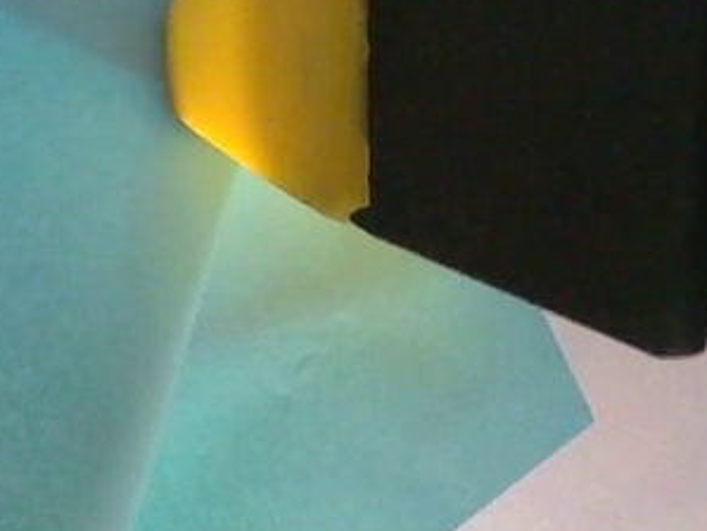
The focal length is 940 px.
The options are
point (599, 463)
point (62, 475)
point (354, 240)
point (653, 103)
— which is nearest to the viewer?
point (653, 103)

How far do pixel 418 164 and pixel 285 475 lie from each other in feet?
0.199

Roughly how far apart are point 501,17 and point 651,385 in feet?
0.377

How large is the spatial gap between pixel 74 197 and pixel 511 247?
0.056m

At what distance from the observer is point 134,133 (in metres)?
0.118

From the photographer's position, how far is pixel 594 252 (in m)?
0.084

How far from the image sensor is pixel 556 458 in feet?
0.543

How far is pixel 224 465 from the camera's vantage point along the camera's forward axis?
0.419 ft

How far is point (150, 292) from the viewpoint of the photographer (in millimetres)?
120

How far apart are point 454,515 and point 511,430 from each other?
1.8cm

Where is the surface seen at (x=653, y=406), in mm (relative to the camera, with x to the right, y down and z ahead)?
(59, 28, 181)

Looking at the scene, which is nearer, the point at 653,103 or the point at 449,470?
the point at 653,103

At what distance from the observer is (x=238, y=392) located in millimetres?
129

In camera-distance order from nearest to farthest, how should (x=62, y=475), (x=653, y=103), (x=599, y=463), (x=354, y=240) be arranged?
(x=653, y=103) → (x=62, y=475) → (x=354, y=240) → (x=599, y=463)

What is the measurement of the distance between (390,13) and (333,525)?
0.080m

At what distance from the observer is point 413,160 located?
90 mm

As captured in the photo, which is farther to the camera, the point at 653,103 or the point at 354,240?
the point at 354,240

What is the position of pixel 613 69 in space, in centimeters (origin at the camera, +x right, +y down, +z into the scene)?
(2.3, -1.7, 8.1)

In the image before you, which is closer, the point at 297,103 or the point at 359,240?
the point at 297,103

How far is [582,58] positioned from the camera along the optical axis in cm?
8.2

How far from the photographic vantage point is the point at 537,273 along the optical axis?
8.7 cm

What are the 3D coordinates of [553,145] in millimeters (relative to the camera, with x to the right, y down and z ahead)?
(18, -11, 84)

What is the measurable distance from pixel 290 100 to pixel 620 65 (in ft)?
0.113
